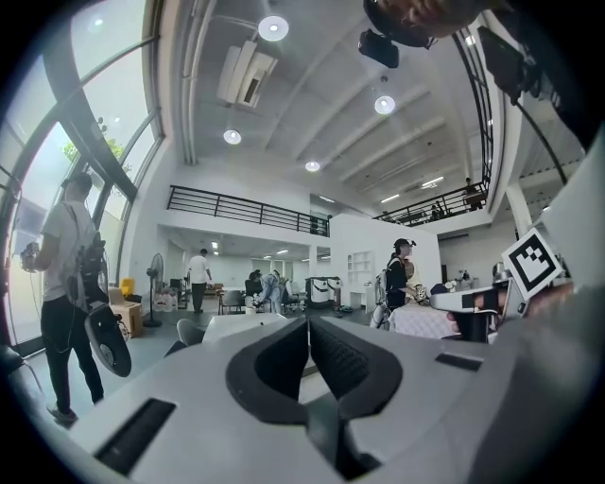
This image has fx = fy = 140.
The estimated distance from the surface at 337,170 to the surface at 323,202 is 6.1 ft.
The surface at 337,170 appears at a camera distance of 20.4 ft.
From the viewpoint of this photo, the surface at 317,188 is 20.2 ft away.
The surface at 296,154 and the surface at 228,256 sit about 20.1 ft from each other.
From the viewpoint of this photo, the surface at 207,200 is 12.8 ft away.
A string stretched from the surface at 207,200 to the surface at 360,134 would measure 18.5 ft.
The nearer to the camera, of the surface at 296,154 and the surface at 228,256, is the surface at 296,154.
